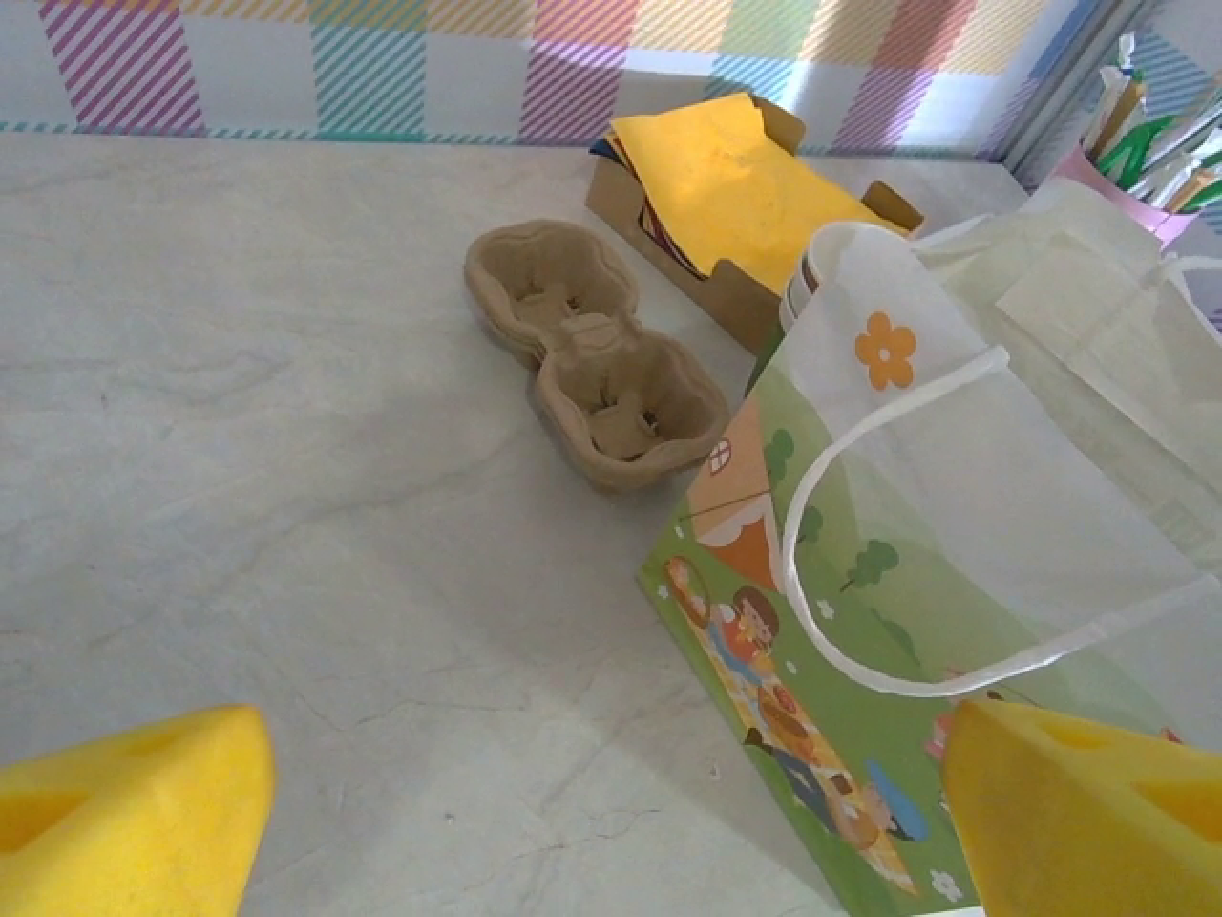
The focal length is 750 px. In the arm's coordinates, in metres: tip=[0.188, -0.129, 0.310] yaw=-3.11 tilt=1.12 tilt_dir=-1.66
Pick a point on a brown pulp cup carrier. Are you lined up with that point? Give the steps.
Brown pulp cup carrier: at (638, 411)
Where the gripper would land if lowered straight down: below the image
Error right in the image ≈ 0.092 m
Error up in the image ≈ 0.299 m
Image right, in the arm's axes = (cos(yaw), sin(yaw)) = (cos(-3.11), sin(-3.11)) = (-1.000, -0.032)
Image up, in the arm's axes = (-sin(yaw), cos(yaw)) = (0.032, -1.000)
Move = error right × image right + error up × image up = 0.092 × (-1.000, -0.032) + 0.299 × (0.032, -1.000) = (-0.082, -0.302) m
Target = tip + move = (0.188, -0.129) + (-0.082, -0.302) = (0.106, -0.431) m
Length of the move = √((-0.082)² + (-0.302)²) = 0.313 m
Lined up (within 0.02 m)? 0.313 ≥ 0.02, so no
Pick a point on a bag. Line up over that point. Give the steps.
Bag: at (892, 530)
Where the gripper would land if lowered straight down: below the image
Error right in the image ≈ 0.125 m
Error up in the image ≈ 0.107 m
Image right, in the arm's axes = (cos(yaw), sin(yaw)) = (cos(-3.11), sin(-3.11)) = (-1.000, -0.032)
Image up, in the arm's axes = (-sin(yaw), cos(yaw)) = (0.032, -1.000)
Move = error right × image right + error up × image up = 0.125 × (-1.000, -0.032) + 0.107 × (0.032, -1.000) = (-0.122, -0.111) m
Target = tip + move = (0.188, -0.129) + (-0.122, -0.111) = (0.066, -0.240) m
Length of the move = √((-0.122)² + (-0.111)²) = 0.165 m
Lined up to begin with (within 0.02 m)? 0.165 ≥ 0.02, so no
